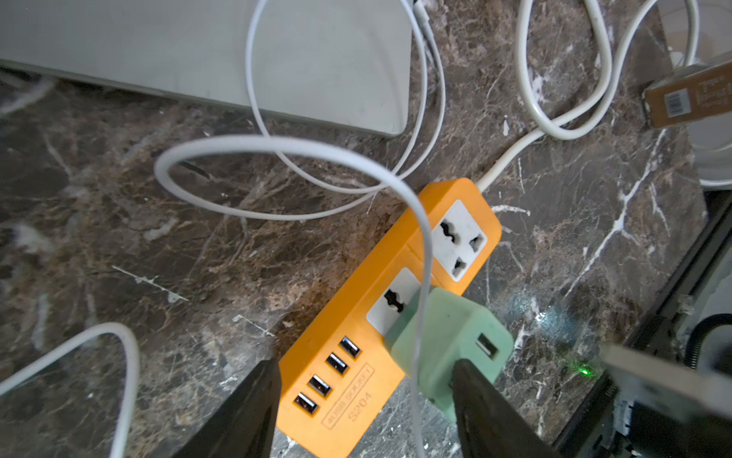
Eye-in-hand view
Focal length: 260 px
Per the wrist feed, pointing the jaws at the orange power strip @ (x=427, y=200) needs a move up.
The TCP must translate sideways to align with the orange power strip @ (x=427, y=200), by 4.0 cm to the right.
Expressed in the hand's own frame, the displacement to the pale green adapter @ (x=447, y=341) is 3.4 cm to the right, 0.3 cm up and 1.1 cm forward.
Moving straight along its axis, the tool tip reaches the level of the orange power strip @ (x=427, y=200) after 8.6 cm.
